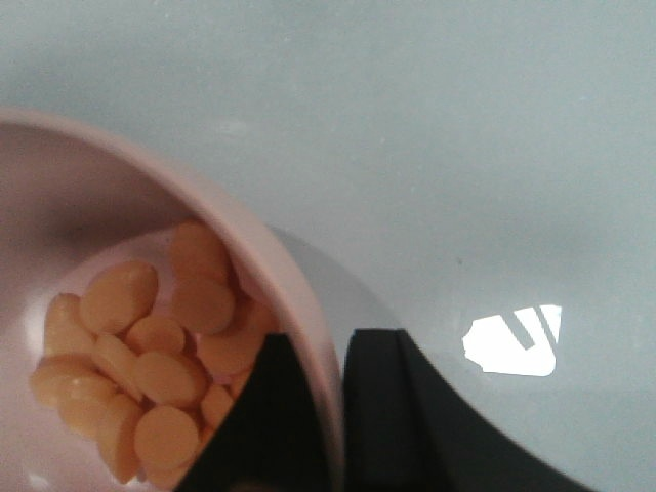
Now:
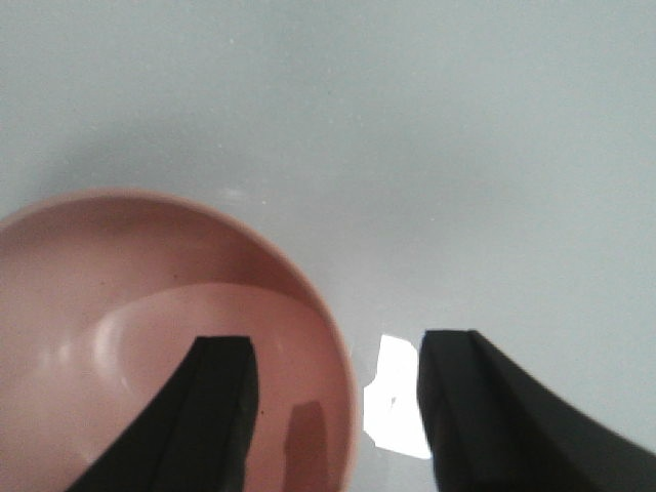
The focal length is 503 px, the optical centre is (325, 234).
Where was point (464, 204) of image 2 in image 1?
[501, 16]
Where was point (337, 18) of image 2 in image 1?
out of view
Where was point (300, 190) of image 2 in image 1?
[272, 61]
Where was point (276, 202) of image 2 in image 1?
[246, 86]
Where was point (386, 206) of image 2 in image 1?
[391, 51]
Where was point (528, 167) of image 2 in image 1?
out of view
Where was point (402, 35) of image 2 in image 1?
out of view
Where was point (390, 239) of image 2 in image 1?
[406, 96]
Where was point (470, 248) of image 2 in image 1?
[524, 78]
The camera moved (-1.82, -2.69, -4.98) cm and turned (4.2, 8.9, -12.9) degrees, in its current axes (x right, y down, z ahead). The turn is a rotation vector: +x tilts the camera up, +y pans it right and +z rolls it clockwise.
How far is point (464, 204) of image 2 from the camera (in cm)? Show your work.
Same point in image 1: (501, 16)
Lens distortion: small
Corrected for the turn = (501, 16) rotated by (-4.2, -8.9, 12.9) degrees = (451, 100)
Parallax in y = 100 − 204 = -104 px
Pixels from centre = 100 − 234 = -134 px
Depth = (focal length × move down − pixels from centre × move ahead) / parallax = (503 × (-2.69) − (-134) × (-4.98)) / (-104) = (-1353.07 − 667.32) / (-104) = -2020.39 / (-104) = 19.4 cm
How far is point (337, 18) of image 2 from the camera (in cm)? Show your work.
Same point in image 1: out of view, so can't triangulate
Depth ≈ 19.1 cm
